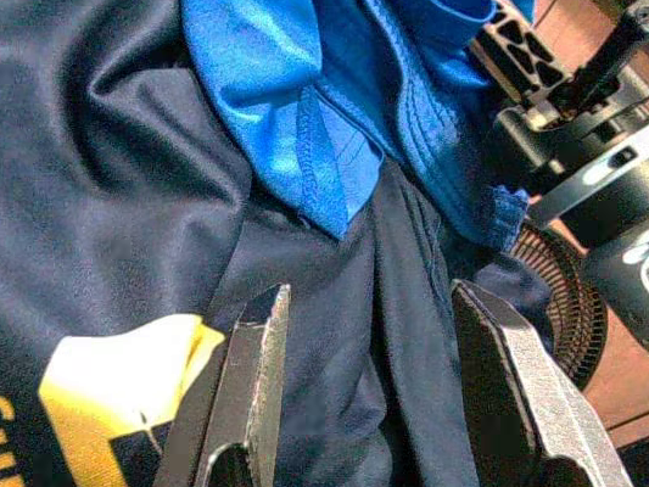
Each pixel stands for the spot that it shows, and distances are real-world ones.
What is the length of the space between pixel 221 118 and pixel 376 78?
86 mm

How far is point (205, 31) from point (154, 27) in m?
0.016

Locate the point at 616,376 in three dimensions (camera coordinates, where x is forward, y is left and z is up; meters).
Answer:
(0.596, -0.346, -0.158)

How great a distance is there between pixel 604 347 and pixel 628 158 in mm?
498

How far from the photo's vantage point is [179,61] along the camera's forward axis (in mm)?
159

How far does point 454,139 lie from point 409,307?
0.081 metres

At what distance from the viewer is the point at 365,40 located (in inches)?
7.96

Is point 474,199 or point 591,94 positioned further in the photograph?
point 474,199

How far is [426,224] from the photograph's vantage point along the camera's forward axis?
0.224 m

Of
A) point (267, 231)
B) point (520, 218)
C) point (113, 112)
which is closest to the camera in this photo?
point (113, 112)

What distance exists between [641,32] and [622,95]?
1.26 inches

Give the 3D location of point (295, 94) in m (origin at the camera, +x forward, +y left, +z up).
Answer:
(0.191, 0.011, 0.058)

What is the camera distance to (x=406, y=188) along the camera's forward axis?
224 mm

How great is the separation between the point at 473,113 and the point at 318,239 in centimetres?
10.1

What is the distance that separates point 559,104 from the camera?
193mm

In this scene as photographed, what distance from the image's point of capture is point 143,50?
0.482 ft

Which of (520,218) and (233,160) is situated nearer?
(233,160)

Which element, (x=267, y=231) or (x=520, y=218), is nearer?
(x=267, y=231)

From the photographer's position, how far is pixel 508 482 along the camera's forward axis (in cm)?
7.5

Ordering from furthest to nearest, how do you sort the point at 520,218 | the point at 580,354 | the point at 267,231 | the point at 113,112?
the point at 580,354, the point at 520,218, the point at 267,231, the point at 113,112

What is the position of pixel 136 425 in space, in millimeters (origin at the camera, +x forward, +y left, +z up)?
(103, 39, -38)

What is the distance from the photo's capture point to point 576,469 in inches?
2.56

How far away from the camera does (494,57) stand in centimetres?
20.4
